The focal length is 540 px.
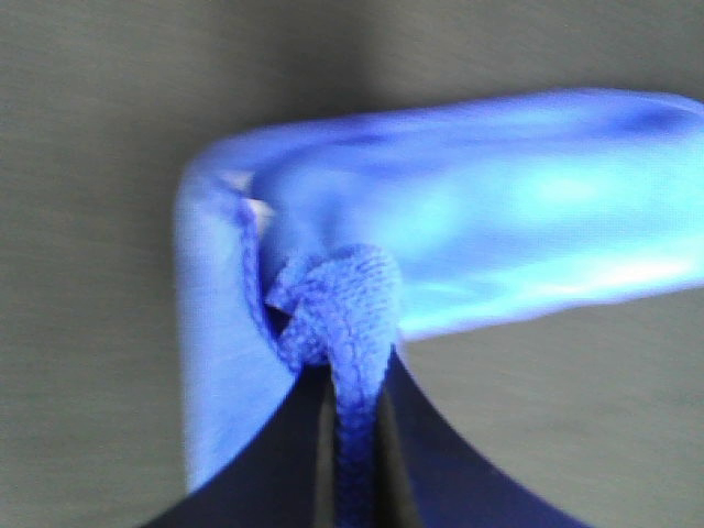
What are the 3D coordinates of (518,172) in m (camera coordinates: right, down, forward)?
(0.076, -0.030, 0.245)

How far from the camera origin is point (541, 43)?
261mm

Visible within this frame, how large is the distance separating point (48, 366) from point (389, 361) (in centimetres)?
19.2

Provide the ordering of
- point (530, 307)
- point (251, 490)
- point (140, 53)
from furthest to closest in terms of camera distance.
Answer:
point (530, 307)
point (140, 53)
point (251, 490)

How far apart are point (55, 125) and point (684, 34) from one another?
29.8cm

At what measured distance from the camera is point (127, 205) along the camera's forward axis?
0.233 metres

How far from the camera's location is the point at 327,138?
0.760 feet

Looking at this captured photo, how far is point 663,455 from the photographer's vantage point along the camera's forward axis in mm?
313

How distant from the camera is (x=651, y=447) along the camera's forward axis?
31.1cm

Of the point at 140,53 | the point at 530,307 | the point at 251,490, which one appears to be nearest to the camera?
the point at 251,490

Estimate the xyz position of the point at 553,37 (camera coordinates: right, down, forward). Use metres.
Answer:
(0.097, -0.096, 0.261)

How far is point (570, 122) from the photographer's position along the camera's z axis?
25.3cm

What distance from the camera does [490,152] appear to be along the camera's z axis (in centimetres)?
24.4

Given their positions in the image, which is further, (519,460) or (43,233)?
(519,460)

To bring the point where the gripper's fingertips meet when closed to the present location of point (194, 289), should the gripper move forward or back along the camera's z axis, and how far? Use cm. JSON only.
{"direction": "forward", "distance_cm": 12.0}

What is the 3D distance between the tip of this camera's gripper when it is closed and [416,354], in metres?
0.156

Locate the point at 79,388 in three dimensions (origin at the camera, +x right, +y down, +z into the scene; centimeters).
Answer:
(-11.8, 6.5, 24.0)

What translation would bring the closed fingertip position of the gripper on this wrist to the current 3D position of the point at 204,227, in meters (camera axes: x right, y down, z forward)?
(-0.063, -0.037, 0.115)

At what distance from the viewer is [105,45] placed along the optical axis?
22.2cm

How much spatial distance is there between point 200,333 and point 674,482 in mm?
284

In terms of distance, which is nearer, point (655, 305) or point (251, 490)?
point (251, 490)

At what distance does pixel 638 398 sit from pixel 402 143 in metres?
0.200

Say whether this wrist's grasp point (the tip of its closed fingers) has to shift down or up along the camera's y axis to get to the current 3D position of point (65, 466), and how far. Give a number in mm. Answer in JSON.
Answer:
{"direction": "down", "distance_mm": 69}

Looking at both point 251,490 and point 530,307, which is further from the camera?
point 530,307

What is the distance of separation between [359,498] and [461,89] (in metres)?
0.204

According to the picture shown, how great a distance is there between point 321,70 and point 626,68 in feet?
0.501

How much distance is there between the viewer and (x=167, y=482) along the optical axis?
0.834 feet
